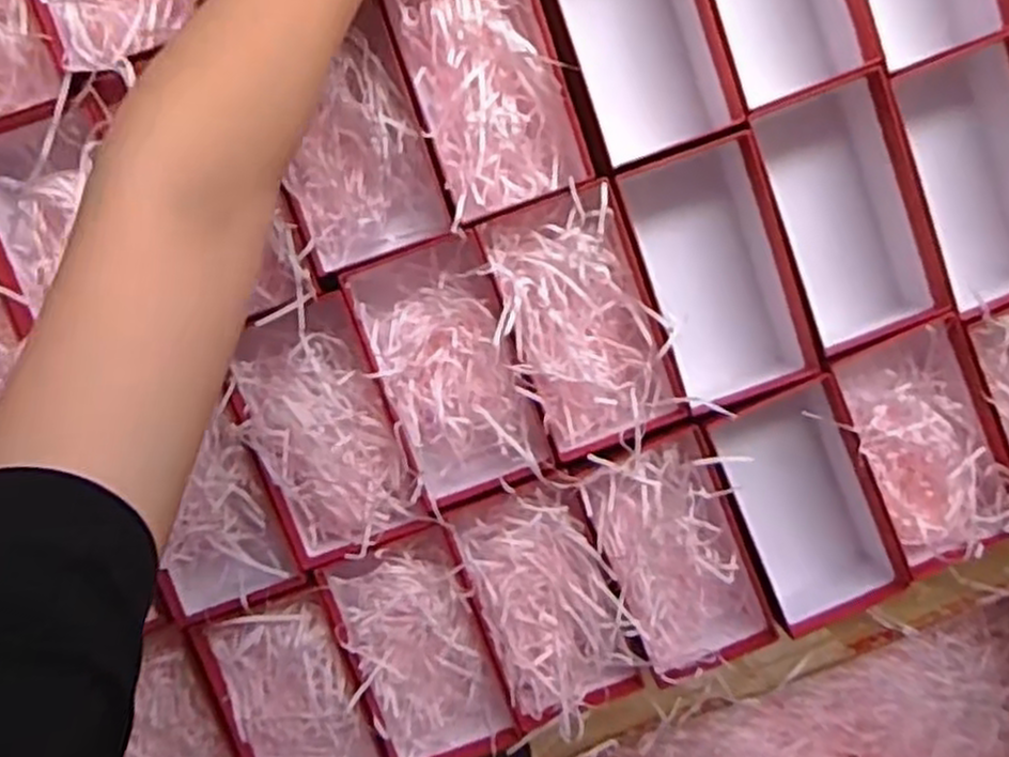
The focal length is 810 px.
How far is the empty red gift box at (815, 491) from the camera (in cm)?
56.1
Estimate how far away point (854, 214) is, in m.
0.499
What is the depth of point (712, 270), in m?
0.500
